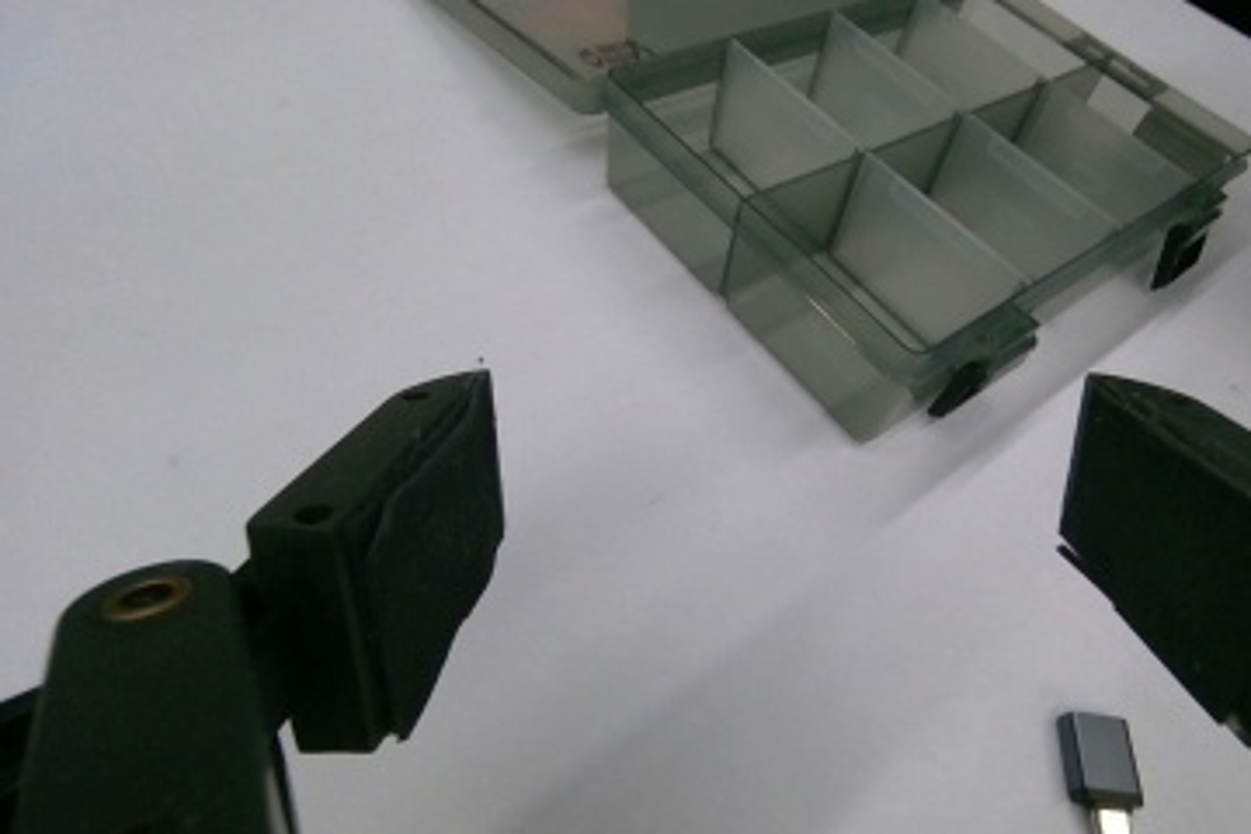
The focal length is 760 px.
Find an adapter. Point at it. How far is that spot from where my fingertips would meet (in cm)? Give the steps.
Where the fingertips would meet: pixel (805, 460), depth ≈ 11.2 cm
Adapter: pixel (1099, 762), depth ≈ 16.2 cm
Forward = object depth - fingertip depth = 16.2 - 11.2 = 5.0 cm
Right of the fingertips ≈ 6.9 cm
Down from the fingertips ≈ 6.9 cm
Total distance = √(forward² + right² + down²) = √(5.0² + 6.9² + 6.9²) = 11.0 cm
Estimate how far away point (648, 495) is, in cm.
18.9
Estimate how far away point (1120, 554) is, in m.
0.09
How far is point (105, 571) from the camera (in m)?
0.15
